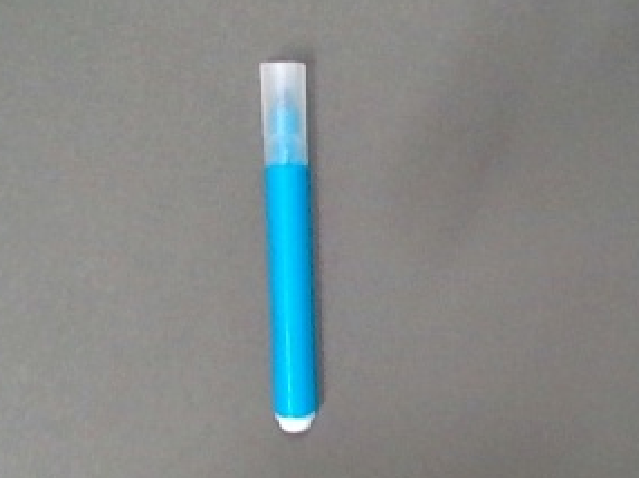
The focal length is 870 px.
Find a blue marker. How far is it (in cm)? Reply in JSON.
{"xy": [284, 79], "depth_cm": 29.1}
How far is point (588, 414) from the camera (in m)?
0.34
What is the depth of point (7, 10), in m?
0.29
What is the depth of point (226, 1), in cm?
29.3
